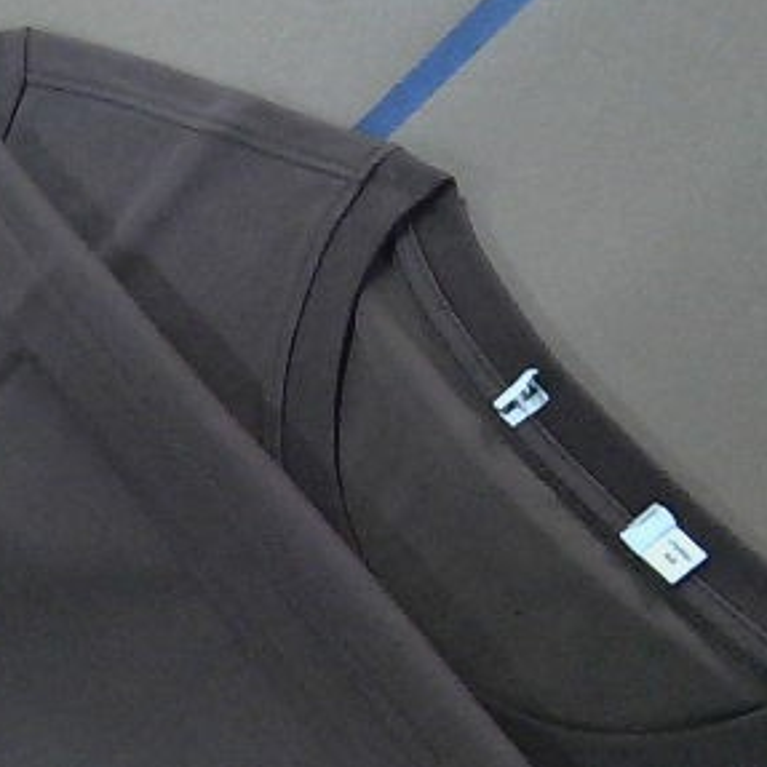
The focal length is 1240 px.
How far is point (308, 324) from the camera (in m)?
0.355
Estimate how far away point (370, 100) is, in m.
0.351
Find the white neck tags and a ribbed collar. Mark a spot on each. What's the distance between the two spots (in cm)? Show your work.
White neck tags: at (650, 543), depth ~ 31.7 cm
Ribbed collar: at (420, 233), depth ~ 34.2 cm
Difference in the image plane ~ 10.2 cm
Depth difference = 34.2 - 31.7 = 2.5 cm
Total distance = sqrt(difference in the image plane**2 + depth difference**2) = sqrt(10.2**2 + 2.5**2) = 10.5 cm
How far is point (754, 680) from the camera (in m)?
0.307
